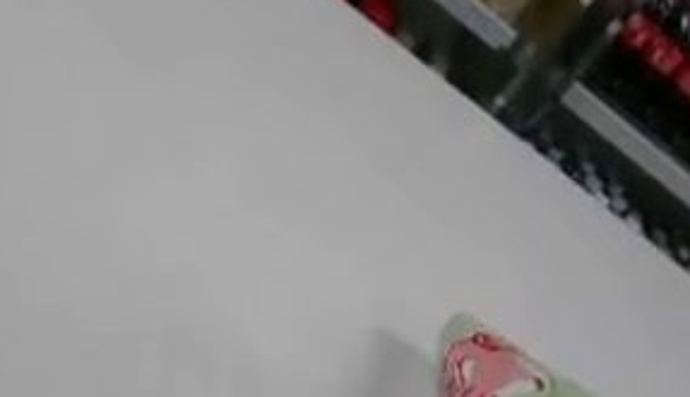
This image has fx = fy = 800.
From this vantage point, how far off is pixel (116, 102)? 283 millimeters or so.
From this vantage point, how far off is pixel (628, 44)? 1227 millimeters or so.
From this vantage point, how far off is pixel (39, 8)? 299 millimeters or so.
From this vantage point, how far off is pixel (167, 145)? 282 millimeters or so.
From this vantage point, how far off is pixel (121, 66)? 302 millimeters or so.
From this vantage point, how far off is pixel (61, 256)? 217 millimeters or so.
